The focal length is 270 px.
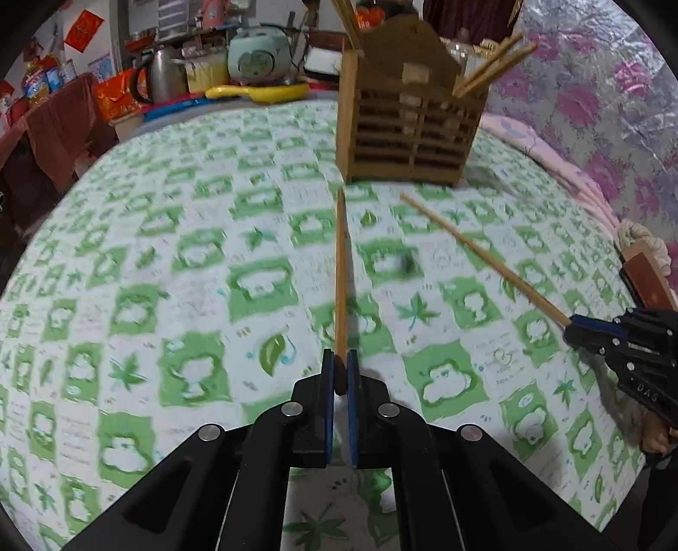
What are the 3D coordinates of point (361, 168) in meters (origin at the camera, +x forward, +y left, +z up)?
(0.255, -0.022, 0.109)

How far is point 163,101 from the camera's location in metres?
0.638

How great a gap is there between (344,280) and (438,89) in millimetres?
206

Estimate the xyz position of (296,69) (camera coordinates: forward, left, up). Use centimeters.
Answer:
(72.9, 15.2, 73.8)

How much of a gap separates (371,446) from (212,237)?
18.8cm

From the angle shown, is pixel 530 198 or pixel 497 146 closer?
pixel 530 198

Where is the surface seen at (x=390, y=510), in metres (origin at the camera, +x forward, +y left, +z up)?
(0.086, -0.024, -0.109)

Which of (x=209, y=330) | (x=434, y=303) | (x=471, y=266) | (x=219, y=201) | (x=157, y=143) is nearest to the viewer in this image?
(x=209, y=330)

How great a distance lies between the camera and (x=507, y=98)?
1.711 feet

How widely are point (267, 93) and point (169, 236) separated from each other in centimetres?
50.9

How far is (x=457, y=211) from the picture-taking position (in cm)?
25.4

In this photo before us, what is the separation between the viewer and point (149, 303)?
148mm

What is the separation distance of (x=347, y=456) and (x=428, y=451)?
63mm

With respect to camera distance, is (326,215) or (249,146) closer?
(326,215)

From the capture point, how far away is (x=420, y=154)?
9.97 inches

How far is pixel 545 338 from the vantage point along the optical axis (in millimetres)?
160

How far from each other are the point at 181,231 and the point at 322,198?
0.430 feet

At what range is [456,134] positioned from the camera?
0.240 m

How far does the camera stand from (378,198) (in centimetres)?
25.1

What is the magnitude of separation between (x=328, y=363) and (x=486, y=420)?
0.100m

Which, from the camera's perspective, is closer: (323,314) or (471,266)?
(323,314)

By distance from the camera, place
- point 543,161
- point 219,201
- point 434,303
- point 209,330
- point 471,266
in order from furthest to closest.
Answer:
point 543,161 > point 219,201 > point 471,266 > point 434,303 > point 209,330

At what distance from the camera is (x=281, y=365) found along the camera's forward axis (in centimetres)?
13.4
